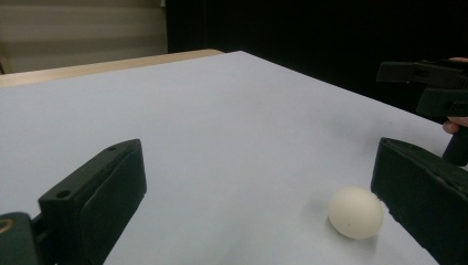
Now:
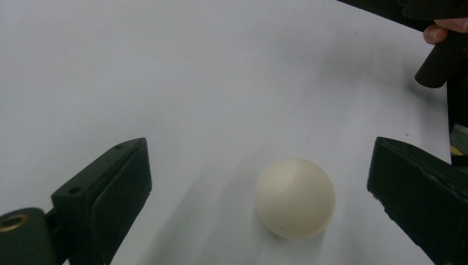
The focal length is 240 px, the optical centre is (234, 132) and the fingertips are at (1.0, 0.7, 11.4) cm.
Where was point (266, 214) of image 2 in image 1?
[337, 215]
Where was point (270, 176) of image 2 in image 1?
[341, 195]
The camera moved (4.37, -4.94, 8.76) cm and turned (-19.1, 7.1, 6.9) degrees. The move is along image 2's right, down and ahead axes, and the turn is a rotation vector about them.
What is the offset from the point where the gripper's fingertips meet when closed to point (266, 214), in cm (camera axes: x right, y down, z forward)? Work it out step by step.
Same point in image 1: (337, 215)
Lens distortion: small
With the camera's turn undone = (337, 215) rotated by (19.1, -7.1, -6.9) degrees = (303, 120)
Shift in y = 120 − 214 = -94 px
Pixels from centre = 120 − 132 = -12 px
Depth = (focal length × move down − pixels from centre × move ahead) / shift = (240 × (-4.94) − (-12) × 8.76) / (-94) = (-1185.6 − (-105.12)) / (-94) = -1080.48 / (-94) = 11.5 cm
Right of the camera = (x − centre x) × depth / focal length = (266 − 234) × 11.5 / 240 = 1.5 cm
Down from the camera = (y − centre y) × depth / focal length = (214 − 132) × 11.5 / 240 = 3.9 cm
Offset = (right, down, depth) − fingertips = (1.5, 3.9, 11.5) − (1.0, 0.7, 11.4) = (0.5, 3.2, 0.1) cm
If I closed now, would that point be between the fingertips? no
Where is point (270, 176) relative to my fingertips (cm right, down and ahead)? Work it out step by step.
Same point in image 1: (341, 195)
Lens distortion: small
With the camera's turn undone = (341, 195) rotated by (19.1, -7.1, -6.9) degrees = (307, 102)
Shift in y = 102 − 176 = -74 px
Pixels from centre = 102 − 132 = -30 px
Depth = (focal length × move down − pixels from centre × move ahead) / shift = (240 × (-4.94) − (-30) × 8.76) / (-74) = (-1185.6 − (-262.8)) / (-74) = -922.8 / (-74) = 12.5 cm
Right of the camera = (x − centre x) × depth / focal length = (270 − 234) × 12.5 / 240 = 1.9 cm
Down from the camera = (y − centre y) × depth / focal length = (176 − 132) × 12.5 / 240 = 2.3 cm
Offset = (right, down, depth) − fingertips = (1.9, 2.3, 12.5) − (1.0, 0.7, 11.4) = (0.9, 1.6, 1.1) cm
If I closed now, would that point be between the fingertips? maybe
